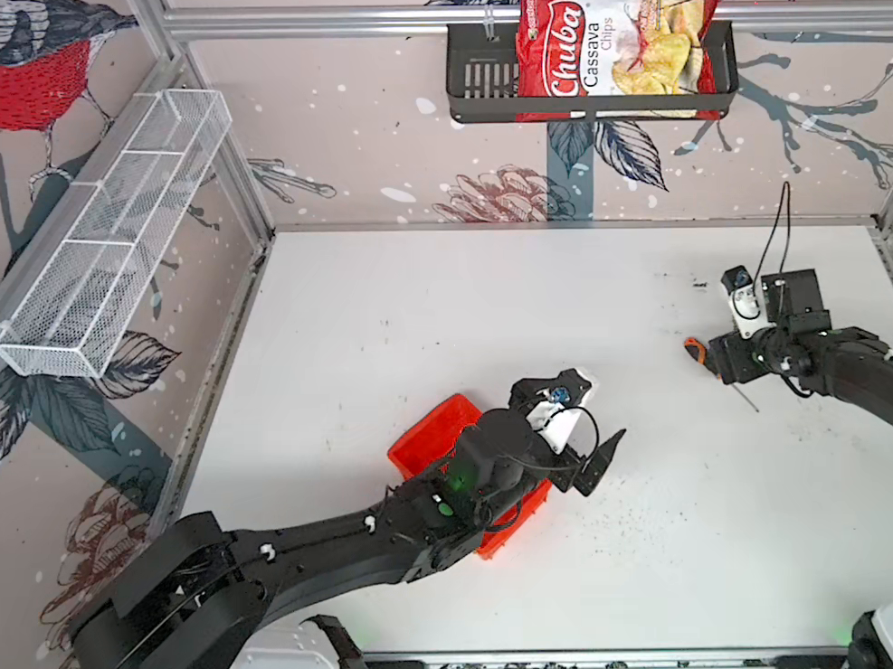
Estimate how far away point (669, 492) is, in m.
0.906
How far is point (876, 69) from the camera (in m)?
1.037
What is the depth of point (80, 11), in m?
0.811
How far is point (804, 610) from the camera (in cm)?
81.4
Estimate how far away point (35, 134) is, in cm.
74.4
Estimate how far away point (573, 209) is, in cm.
125.8
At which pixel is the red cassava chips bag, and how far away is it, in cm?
(574, 42), 89.3 cm
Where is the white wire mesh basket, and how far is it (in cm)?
(68, 324), 70.7 cm
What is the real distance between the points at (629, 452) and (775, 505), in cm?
20.9
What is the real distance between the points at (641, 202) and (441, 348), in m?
0.467
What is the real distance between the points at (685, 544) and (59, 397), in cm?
78.9
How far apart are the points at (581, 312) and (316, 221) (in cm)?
55.2
